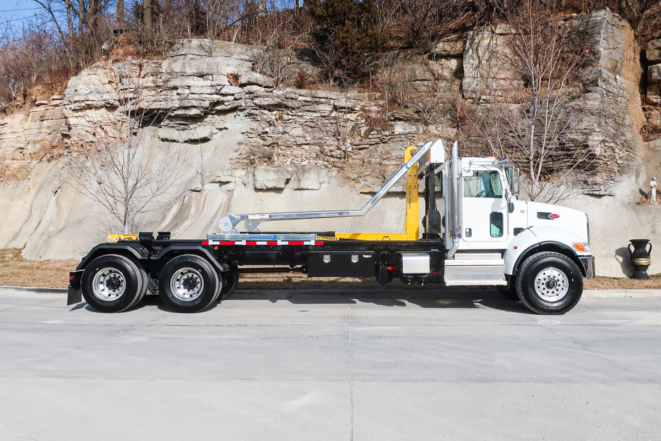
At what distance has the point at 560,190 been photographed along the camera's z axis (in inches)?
651

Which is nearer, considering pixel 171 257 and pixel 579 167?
pixel 171 257

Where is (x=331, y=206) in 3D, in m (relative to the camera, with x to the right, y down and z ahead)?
(0.05, -0.49, 17.39)

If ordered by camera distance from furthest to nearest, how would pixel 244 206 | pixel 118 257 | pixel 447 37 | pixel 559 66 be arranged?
pixel 447 37
pixel 244 206
pixel 559 66
pixel 118 257

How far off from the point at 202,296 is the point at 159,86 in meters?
14.7

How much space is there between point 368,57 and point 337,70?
145 cm

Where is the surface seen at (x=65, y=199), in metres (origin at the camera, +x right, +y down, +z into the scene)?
(-11.46, -0.89, 20.67)

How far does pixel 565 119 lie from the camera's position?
53.6ft

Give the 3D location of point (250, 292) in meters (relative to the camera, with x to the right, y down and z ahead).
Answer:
(-1.84, 1.66, 10.99)

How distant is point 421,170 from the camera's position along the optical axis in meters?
10.5

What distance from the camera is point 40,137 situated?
23.9 m

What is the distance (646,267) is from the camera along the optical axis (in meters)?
13.3

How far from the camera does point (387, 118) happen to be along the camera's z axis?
63.1 feet

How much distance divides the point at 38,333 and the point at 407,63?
18257mm

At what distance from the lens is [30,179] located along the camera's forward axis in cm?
2347

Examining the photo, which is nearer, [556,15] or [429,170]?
[429,170]

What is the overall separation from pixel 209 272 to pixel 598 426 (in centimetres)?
663

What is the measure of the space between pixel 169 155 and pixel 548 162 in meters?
14.9

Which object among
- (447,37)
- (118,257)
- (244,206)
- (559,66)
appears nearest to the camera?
(118,257)

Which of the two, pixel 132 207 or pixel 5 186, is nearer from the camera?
pixel 132 207

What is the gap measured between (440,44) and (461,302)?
14858 millimetres

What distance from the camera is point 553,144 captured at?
16234 millimetres

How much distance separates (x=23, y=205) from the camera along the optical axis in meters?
22.9
